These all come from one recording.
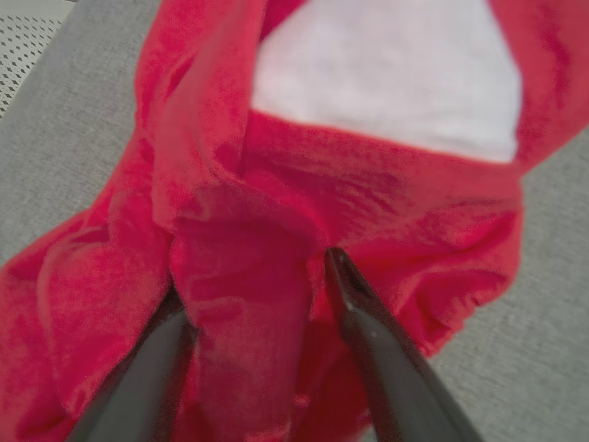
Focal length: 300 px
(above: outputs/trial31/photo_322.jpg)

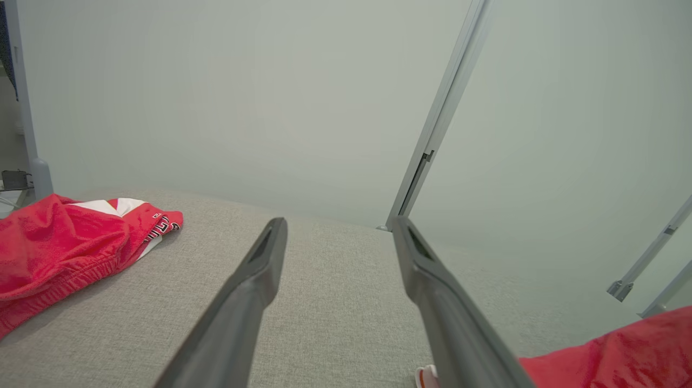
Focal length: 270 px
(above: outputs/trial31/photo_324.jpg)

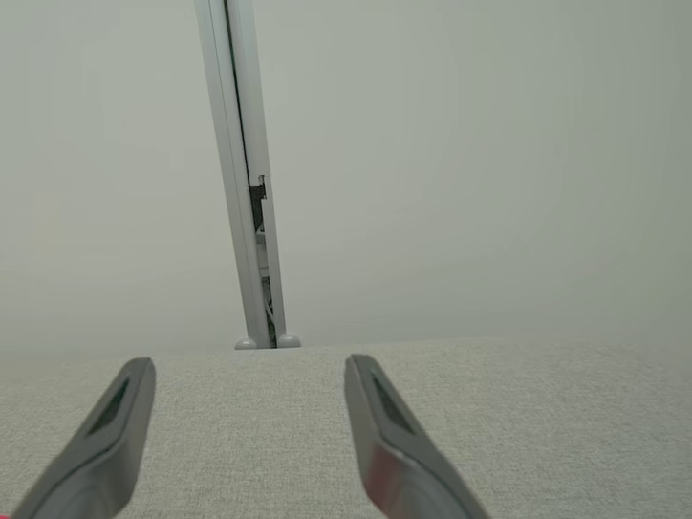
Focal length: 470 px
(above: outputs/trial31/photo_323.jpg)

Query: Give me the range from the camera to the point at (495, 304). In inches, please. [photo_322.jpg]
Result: 4.4 inches
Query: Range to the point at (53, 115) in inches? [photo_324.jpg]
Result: 23.8 inches
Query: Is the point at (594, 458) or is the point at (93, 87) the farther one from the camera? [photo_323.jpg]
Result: the point at (93, 87)
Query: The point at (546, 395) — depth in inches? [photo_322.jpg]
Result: 4.3 inches
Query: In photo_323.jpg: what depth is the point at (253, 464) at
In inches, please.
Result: 11.4 inches
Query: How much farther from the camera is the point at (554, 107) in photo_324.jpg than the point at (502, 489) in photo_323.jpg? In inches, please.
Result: 16.8 inches
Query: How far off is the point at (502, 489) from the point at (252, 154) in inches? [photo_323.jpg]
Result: 21.4 inches
